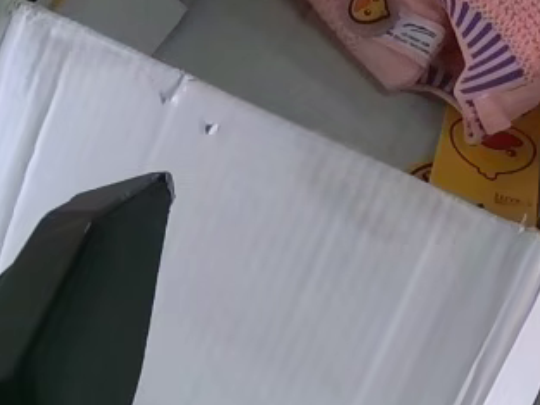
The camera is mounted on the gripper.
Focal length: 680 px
distance the opened lid seen at (x=259, y=319) to the yellow printed card seen at (x=490, y=147): 11 cm
proximity winner the yellow printed card seen at (x=490, y=147) vs the opened lid seen at (x=259, y=319): The opened lid
the point at (x=487, y=181) depth value: 23 cm
3D dist the point at (x=496, y=397) to the point at (x=204, y=262): 8 cm
the point at (x=275, y=4) z distance from camera: 29 cm
the point at (x=204, y=262) depth (from camera): 19 cm
